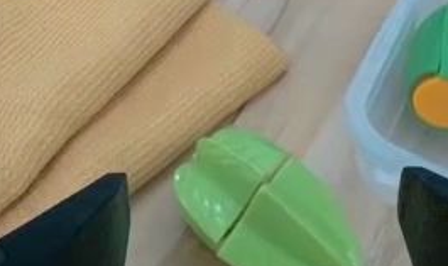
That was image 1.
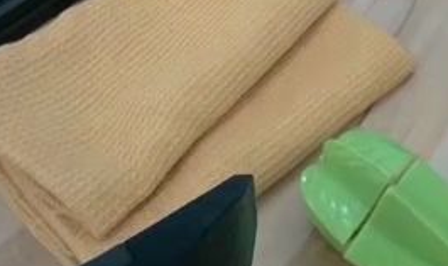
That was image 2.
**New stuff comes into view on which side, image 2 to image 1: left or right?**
right

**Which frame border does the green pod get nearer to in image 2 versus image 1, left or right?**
right

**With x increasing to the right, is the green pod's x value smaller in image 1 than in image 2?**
yes

